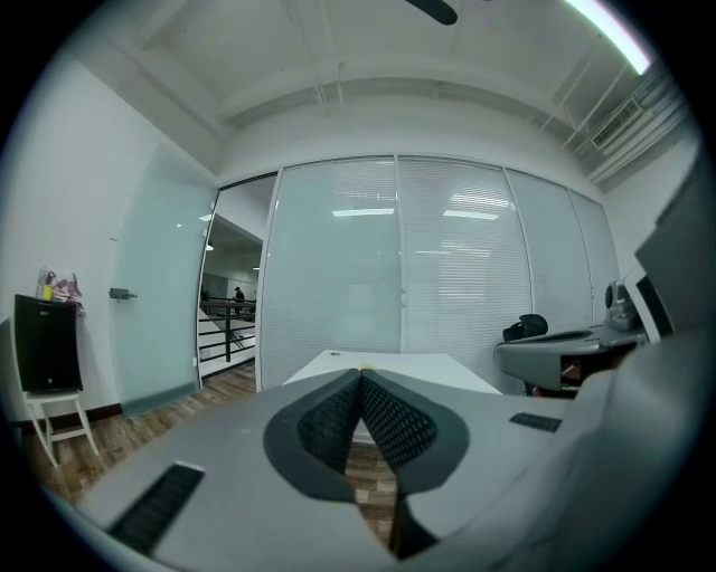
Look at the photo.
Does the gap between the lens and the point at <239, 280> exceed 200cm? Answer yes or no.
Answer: Yes.
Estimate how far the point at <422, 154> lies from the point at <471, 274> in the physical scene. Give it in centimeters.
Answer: About 111.6cm.
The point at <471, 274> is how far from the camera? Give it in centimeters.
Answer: About 106.7cm.
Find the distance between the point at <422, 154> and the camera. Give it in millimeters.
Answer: About 1226mm.
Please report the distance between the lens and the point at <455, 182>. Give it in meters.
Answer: About 1.174m.
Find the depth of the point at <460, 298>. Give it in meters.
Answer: About 1.056m.
